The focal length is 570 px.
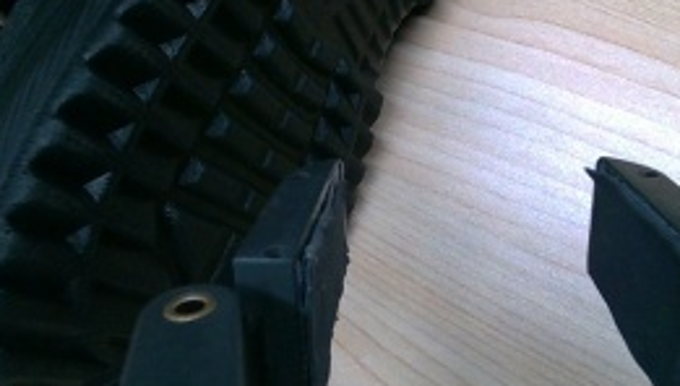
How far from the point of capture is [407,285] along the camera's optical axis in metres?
0.16

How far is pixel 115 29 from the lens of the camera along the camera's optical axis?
0.10 meters

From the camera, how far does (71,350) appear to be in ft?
0.33

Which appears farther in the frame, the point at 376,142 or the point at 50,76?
the point at 376,142

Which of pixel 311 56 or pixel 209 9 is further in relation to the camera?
pixel 311 56

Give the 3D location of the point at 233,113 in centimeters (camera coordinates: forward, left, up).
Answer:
(12.5, 2.2, 1.7)

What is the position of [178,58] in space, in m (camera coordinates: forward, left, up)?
(0.108, 0.029, 0.025)

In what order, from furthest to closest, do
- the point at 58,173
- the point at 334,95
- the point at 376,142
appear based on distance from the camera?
the point at 376,142
the point at 334,95
the point at 58,173

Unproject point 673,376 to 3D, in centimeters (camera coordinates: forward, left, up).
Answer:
(7.1, -4.5, -2.5)

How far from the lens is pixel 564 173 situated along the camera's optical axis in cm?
16.1

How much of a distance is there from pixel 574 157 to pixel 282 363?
12.2 centimetres

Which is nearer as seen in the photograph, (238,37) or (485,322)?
(238,37)

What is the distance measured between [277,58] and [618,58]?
0.366ft

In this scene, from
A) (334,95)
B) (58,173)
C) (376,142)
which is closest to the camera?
(58,173)

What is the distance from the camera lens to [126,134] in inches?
4.10

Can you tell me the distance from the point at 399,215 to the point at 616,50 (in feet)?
0.29

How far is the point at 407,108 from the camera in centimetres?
18.2

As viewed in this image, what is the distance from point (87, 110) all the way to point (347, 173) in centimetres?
7.5

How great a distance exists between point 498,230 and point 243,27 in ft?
0.29

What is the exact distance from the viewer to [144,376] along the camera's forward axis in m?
0.06

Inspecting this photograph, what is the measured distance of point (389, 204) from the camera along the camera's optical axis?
17.1 cm

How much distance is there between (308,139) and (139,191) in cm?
4.6

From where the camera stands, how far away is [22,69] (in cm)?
11.0
